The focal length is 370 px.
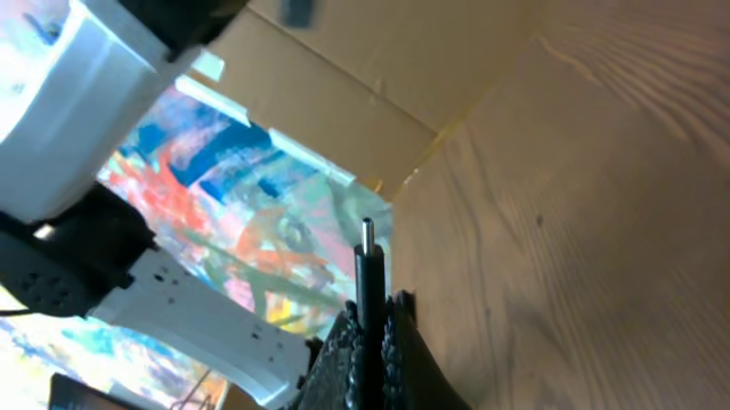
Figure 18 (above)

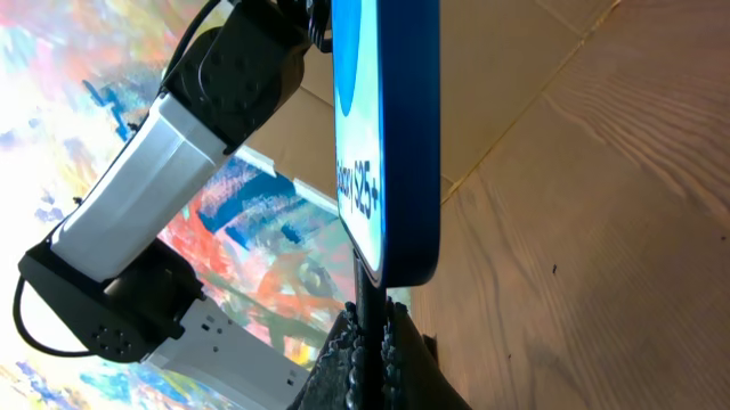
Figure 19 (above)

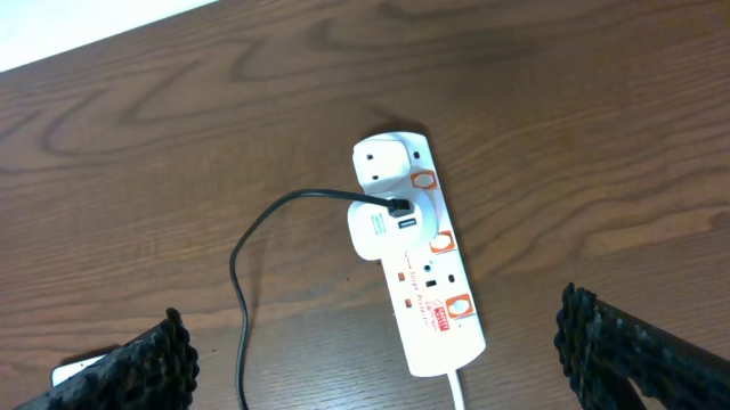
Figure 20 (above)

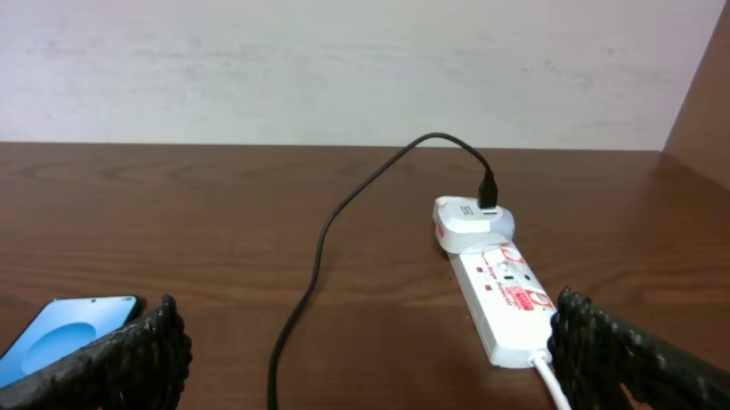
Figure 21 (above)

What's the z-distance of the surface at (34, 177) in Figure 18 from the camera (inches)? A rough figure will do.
10
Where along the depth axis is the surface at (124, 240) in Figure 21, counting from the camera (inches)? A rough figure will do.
16
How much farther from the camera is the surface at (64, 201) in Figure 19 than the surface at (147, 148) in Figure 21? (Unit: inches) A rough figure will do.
16
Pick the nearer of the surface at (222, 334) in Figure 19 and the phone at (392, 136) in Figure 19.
phone at (392, 136) in Figure 19
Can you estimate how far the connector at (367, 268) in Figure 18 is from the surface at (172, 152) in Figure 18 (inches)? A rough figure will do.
38
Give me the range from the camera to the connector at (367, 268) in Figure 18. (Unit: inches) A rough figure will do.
3
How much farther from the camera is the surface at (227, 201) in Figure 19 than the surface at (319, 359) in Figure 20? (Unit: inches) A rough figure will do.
25
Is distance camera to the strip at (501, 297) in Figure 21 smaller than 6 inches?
no
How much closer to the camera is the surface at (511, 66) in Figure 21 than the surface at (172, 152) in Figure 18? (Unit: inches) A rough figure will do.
14
